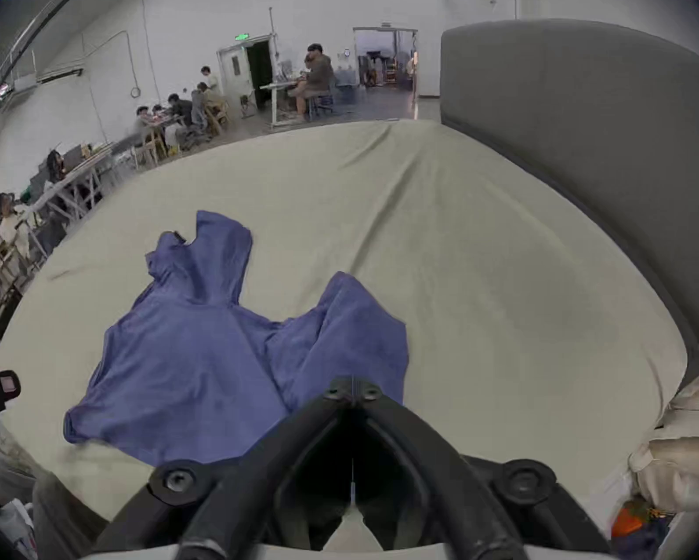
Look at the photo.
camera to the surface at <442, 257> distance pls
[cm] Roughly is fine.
36cm
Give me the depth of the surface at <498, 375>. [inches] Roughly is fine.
9in
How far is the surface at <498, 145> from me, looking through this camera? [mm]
711mm
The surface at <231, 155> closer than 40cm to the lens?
no
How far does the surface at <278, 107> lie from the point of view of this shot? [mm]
3438mm
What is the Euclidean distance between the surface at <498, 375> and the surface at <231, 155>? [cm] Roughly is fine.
114cm
